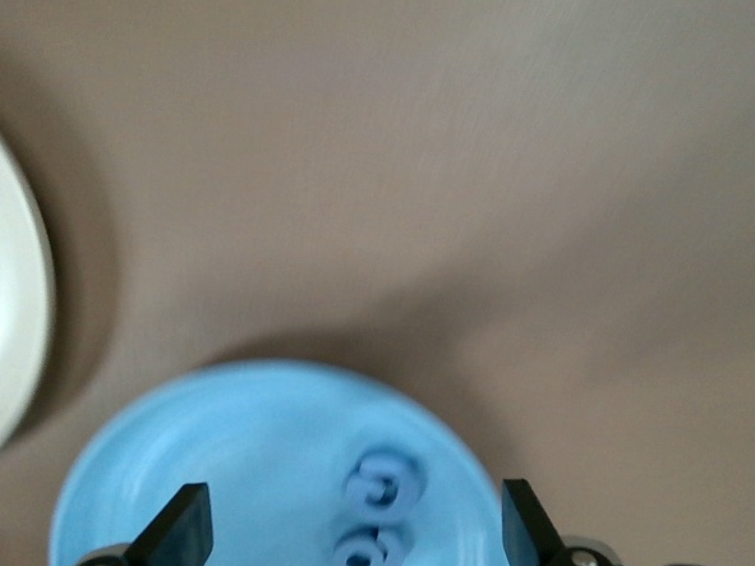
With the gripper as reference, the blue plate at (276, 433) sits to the left.
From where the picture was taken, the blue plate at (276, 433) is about 214 millimetres away.
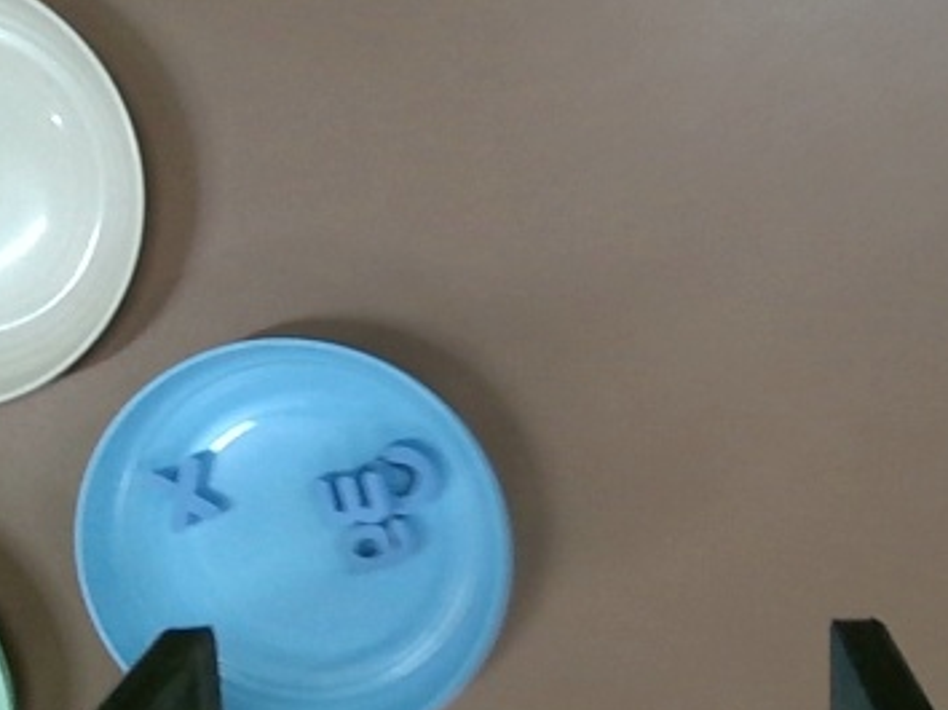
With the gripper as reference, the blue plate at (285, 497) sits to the left.
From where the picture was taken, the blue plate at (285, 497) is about 487 millimetres away.
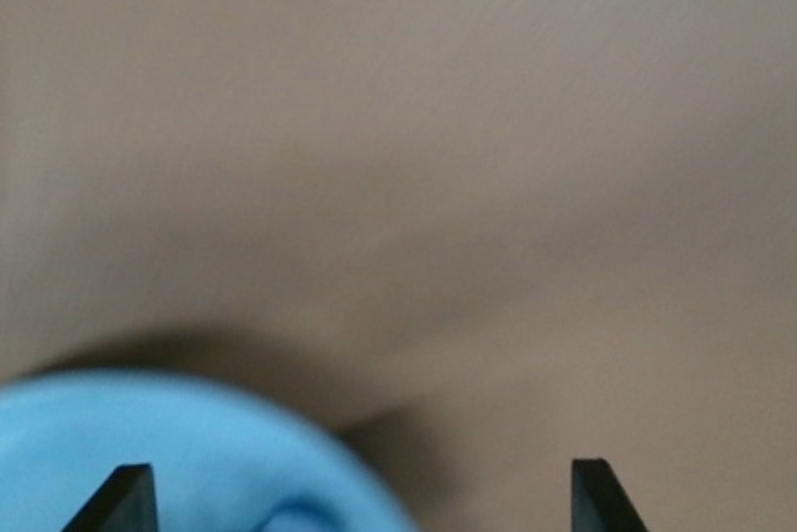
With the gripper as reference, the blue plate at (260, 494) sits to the left.
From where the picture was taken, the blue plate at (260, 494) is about 218 millimetres away.
